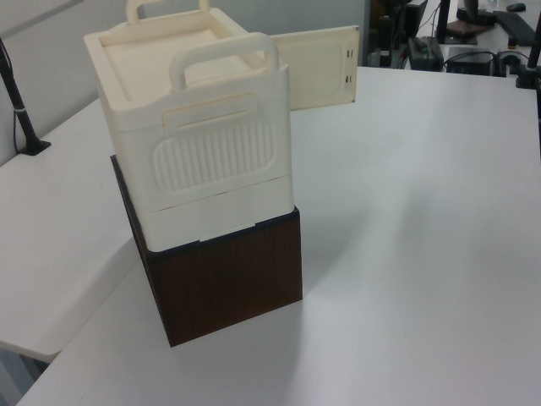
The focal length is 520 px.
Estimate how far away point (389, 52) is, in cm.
101.4
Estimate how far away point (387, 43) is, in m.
0.988
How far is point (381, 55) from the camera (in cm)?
102.0
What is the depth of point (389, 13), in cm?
98.6
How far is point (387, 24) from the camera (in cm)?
96.7
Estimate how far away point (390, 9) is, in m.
0.979
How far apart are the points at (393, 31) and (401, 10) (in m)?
0.054
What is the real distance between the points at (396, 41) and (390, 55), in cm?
9.2
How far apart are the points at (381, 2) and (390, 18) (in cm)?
4.3
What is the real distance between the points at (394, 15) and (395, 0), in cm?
2.7
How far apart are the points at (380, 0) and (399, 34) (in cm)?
12.1
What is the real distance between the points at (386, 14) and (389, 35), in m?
0.045
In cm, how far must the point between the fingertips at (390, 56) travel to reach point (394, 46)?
4.3
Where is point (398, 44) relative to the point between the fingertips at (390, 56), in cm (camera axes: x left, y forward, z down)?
-2.3, 2.2, -3.1
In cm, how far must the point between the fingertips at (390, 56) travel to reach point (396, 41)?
4.6
